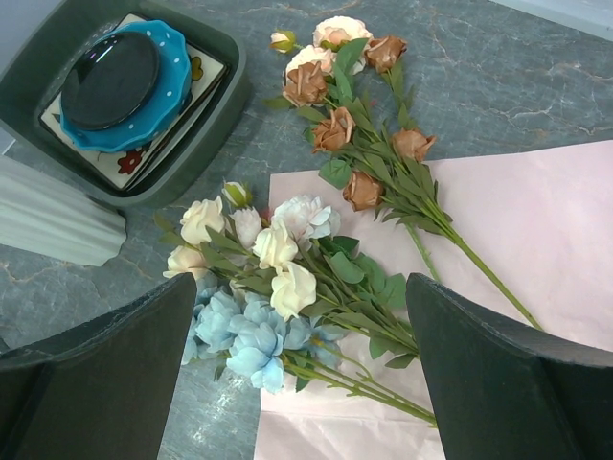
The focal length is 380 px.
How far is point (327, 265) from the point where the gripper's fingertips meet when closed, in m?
0.211

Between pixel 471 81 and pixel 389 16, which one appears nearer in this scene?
pixel 471 81

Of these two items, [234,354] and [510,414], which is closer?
[510,414]

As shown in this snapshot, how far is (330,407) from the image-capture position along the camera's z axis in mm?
364

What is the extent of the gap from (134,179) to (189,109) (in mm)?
110

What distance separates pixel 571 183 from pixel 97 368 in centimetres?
43.7

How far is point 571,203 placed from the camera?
368mm

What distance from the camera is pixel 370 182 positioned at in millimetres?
383

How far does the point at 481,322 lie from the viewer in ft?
0.305

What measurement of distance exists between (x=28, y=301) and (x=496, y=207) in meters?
0.581

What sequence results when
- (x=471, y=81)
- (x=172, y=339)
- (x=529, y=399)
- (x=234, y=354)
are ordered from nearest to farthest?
(x=529, y=399) → (x=172, y=339) → (x=234, y=354) → (x=471, y=81)

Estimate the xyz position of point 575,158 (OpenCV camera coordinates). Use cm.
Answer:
(27.7, -7.4, 37.9)

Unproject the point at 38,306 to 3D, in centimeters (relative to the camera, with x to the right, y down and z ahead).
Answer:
(-34.4, 9.7, 47.9)

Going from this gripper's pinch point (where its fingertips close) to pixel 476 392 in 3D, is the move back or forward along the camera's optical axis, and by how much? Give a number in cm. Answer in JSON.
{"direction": "back", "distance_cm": 5.9}

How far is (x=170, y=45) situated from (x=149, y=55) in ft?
0.095

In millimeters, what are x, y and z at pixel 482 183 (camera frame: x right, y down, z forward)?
(188, -50, 394)

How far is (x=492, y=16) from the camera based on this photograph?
0.449 m

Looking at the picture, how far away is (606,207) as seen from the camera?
0.360 meters

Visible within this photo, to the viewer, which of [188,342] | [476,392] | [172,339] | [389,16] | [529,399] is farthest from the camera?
[389,16]

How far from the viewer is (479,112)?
1.373 ft

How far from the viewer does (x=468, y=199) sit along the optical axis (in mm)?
393

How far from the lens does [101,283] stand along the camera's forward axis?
18.38 inches

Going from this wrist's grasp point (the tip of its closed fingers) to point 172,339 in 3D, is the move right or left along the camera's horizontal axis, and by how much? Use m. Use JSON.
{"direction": "left", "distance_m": 0.042}

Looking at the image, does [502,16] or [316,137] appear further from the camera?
[502,16]

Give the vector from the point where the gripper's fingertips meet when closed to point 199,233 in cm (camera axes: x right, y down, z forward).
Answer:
(-9.6, -1.8, 20.0)

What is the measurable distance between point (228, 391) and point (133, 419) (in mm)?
323

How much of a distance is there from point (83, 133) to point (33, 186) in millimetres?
151
